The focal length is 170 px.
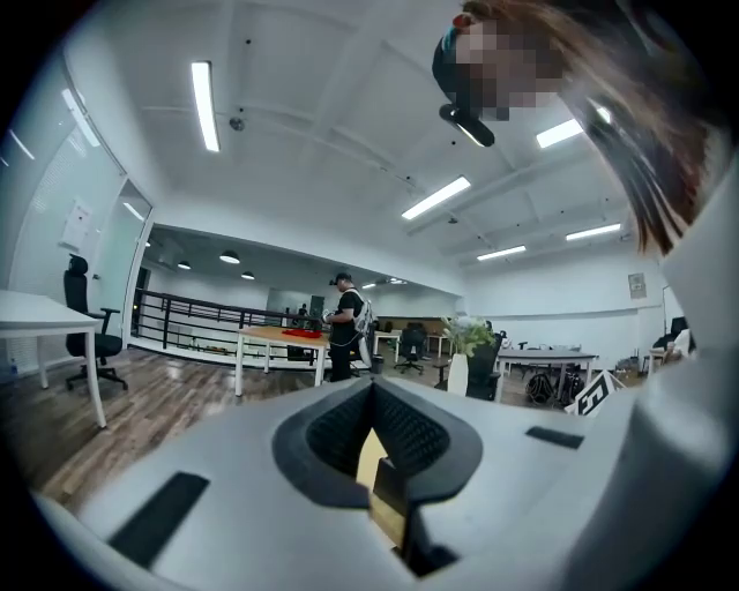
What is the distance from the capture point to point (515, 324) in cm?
400.6

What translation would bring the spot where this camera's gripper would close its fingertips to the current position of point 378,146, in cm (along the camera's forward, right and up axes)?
(212.8, 10.2, 238.3)

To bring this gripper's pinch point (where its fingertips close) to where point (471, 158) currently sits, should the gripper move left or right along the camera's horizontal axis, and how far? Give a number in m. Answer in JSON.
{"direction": "right", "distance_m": 1.551}

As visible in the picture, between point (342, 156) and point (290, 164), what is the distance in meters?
1.009

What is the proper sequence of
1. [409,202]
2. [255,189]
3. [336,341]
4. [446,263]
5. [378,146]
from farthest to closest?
[446,263] > [409,202] > [255,189] > [378,146] > [336,341]

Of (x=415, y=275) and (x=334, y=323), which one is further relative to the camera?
(x=415, y=275)

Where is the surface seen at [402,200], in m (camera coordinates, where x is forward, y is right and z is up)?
(3.325, 0.648, 1.959)

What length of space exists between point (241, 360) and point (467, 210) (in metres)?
4.438

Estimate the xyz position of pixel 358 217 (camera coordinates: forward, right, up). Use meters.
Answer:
(3.600, -0.274, 1.677)

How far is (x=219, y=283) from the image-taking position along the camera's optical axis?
4.591 m

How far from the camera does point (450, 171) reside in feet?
7.913

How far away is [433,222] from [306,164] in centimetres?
280.4

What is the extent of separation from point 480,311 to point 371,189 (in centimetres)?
458.4

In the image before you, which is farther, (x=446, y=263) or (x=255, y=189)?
(x=446, y=263)

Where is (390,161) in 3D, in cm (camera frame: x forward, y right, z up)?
(246.0, 32.6, 221.4)

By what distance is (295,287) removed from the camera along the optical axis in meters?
5.491

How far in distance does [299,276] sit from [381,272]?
319.7 centimetres

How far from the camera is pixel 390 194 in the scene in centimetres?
322.6

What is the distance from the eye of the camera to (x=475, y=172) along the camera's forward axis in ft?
7.513

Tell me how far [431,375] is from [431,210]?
11.280ft

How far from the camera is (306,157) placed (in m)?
2.454

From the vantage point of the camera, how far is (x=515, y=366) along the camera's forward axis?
3595 millimetres

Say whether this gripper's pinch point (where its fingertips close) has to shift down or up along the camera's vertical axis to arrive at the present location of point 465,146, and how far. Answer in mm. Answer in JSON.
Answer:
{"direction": "up", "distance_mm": 2232}

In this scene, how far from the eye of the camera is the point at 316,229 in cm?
311.4

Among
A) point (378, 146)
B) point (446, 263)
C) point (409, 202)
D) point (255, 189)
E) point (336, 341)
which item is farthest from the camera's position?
point (446, 263)

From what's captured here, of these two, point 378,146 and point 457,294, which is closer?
point 378,146

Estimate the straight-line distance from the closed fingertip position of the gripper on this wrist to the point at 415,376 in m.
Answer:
3.457
